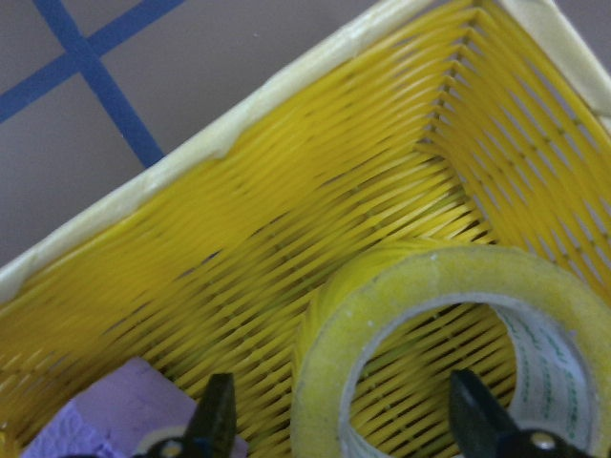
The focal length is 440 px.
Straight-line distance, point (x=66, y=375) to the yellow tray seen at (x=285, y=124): 14 cm.
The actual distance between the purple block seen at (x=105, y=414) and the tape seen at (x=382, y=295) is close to 9 cm.
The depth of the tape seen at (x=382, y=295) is 13 cm.
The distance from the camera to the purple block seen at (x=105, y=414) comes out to 13 cm.
